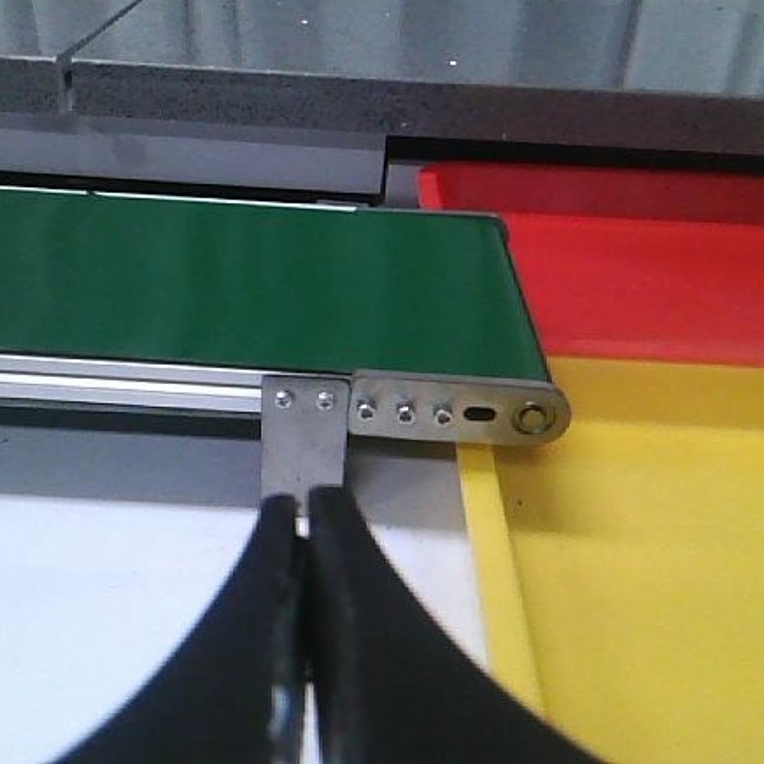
the yellow tray at pixel [673, 552] side relative to gripper (left/right) - right
the yellow tray at pixel [673, 552] camera range - 33.9 centimetres
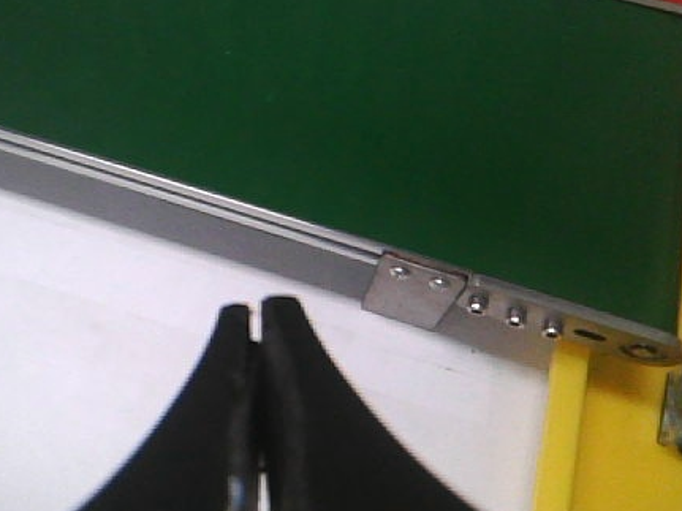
the yellow tray at pixel [614, 488] side relative to gripper (left/right) - right
the yellow tray at pixel [614, 488] camera range - 32.3 centimetres
